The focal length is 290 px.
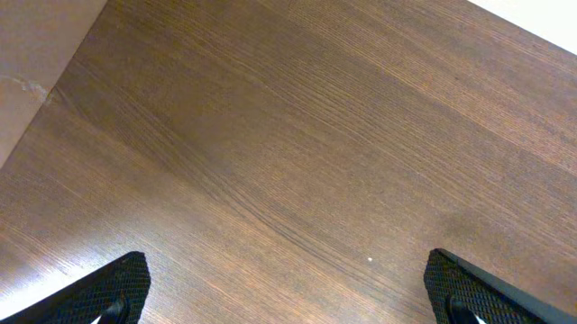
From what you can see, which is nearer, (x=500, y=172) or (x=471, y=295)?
(x=471, y=295)

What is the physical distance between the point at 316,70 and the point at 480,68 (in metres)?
0.227

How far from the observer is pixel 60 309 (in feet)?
0.198

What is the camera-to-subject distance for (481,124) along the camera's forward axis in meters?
0.397

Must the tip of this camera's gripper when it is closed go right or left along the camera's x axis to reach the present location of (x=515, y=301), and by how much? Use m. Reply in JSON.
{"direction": "right", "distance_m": 0.048}

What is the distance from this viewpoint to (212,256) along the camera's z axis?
1.320 feet

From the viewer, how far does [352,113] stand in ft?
1.339

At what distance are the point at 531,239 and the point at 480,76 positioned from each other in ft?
0.756

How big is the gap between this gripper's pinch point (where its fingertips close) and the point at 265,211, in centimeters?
31.2

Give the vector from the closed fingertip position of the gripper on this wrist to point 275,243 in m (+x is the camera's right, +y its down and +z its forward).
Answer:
(-0.019, 0.076, 0.304)

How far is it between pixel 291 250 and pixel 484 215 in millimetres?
263

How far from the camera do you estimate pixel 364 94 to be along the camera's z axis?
16.11 inches

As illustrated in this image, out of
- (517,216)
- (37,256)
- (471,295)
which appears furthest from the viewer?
(37,256)

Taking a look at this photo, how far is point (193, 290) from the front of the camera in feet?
1.312

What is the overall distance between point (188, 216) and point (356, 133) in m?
0.260

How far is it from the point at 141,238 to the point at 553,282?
21.83 inches

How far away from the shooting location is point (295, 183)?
0.405 metres

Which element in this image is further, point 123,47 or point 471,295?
point 123,47

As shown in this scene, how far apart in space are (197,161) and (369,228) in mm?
254

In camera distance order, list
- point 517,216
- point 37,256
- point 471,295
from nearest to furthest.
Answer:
point 471,295 < point 517,216 < point 37,256

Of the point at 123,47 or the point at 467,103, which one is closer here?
the point at 467,103

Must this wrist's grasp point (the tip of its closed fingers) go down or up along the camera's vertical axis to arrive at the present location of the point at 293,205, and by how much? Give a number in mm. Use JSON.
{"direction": "down", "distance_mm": 25}

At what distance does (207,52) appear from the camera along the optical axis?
1.400ft

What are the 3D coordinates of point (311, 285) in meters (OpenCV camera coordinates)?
(0.029, 0.165, 0.392)

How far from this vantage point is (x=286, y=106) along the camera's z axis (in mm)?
414

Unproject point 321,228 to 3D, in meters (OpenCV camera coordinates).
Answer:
(0.043, 0.089, 0.398)

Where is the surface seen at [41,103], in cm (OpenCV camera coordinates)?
(-37.2, -8.8, 43.4)
